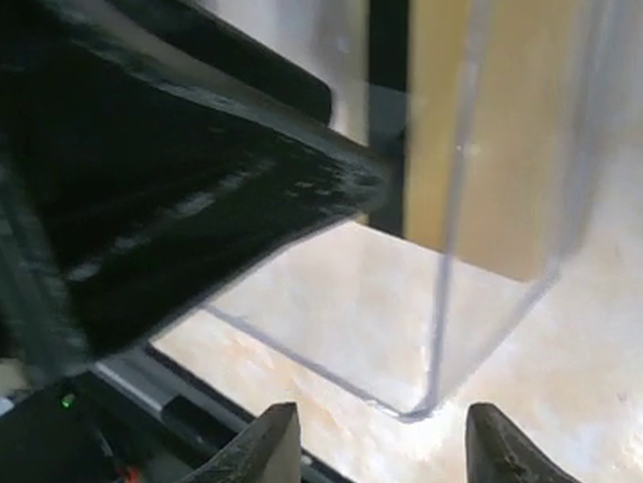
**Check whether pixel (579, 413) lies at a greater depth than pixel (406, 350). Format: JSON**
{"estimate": false}

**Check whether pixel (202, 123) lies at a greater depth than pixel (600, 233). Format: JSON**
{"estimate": false}

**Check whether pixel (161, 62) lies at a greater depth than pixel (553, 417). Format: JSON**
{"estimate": false}

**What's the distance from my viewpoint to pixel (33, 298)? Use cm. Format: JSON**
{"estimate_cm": 13.9}

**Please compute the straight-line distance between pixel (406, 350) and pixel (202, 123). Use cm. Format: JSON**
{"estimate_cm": 12.1}

